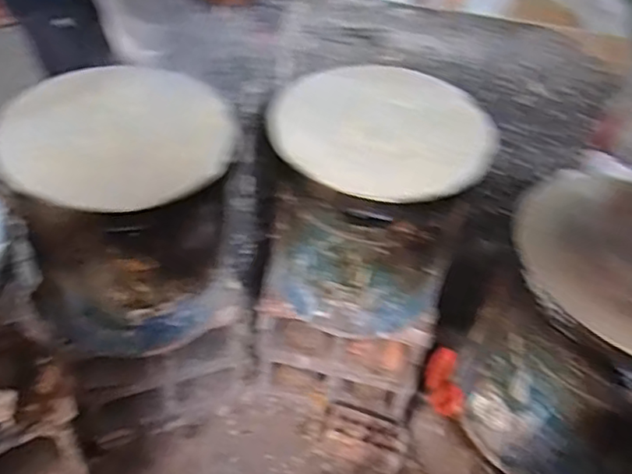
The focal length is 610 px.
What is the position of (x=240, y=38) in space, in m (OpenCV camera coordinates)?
(-0.149, -0.389, 1.190)

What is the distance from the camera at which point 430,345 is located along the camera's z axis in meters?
1.16

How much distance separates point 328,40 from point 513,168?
47.6 centimetres

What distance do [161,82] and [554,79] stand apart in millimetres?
750

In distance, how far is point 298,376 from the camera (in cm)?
137.9

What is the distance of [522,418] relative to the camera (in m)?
0.89

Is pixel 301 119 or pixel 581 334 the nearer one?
pixel 581 334

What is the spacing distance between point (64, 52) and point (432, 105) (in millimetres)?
840

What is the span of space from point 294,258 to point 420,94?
13.92 inches

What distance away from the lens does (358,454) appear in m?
1.28

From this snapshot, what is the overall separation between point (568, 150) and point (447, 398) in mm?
582

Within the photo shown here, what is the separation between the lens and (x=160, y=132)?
2.956ft

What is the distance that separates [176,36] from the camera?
114.2 centimetres

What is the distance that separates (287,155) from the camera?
35.74 inches

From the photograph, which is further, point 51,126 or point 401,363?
point 401,363

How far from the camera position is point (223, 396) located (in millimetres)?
1335

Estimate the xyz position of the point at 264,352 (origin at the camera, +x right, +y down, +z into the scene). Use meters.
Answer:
(-0.112, 0.251, 1.314)

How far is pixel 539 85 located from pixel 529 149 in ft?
0.45

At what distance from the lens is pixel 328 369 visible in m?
1.31

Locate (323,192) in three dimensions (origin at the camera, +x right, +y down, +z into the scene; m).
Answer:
(0.012, -0.066, 0.916)

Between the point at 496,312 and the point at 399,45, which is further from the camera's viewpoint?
the point at 399,45

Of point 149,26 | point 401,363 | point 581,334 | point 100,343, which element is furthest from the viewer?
point 401,363

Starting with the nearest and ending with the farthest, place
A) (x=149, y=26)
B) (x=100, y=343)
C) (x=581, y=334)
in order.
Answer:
(x=581, y=334), (x=100, y=343), (x=149, y=26)
